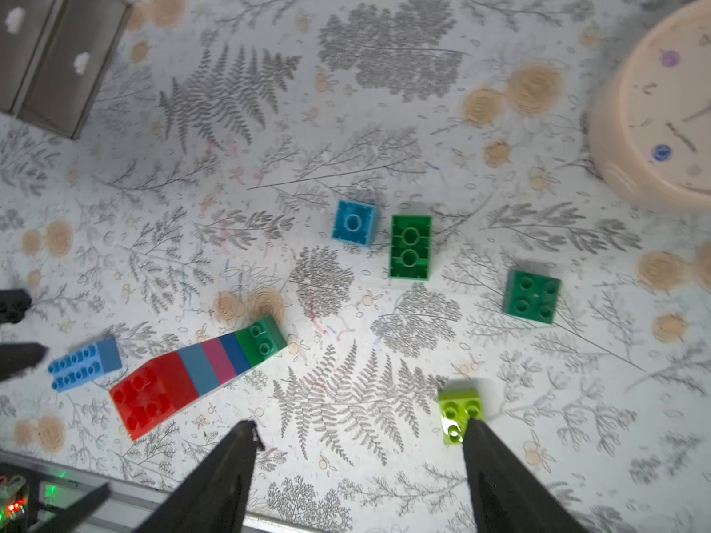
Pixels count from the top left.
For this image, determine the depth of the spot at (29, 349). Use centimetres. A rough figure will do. 14 cm
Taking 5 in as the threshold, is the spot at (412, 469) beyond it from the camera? Yes
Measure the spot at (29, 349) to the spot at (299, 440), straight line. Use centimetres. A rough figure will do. 20 cm
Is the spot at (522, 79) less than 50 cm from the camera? Yes
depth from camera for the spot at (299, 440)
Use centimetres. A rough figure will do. 27 cm
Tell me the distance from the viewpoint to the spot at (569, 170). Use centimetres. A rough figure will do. 23 cm
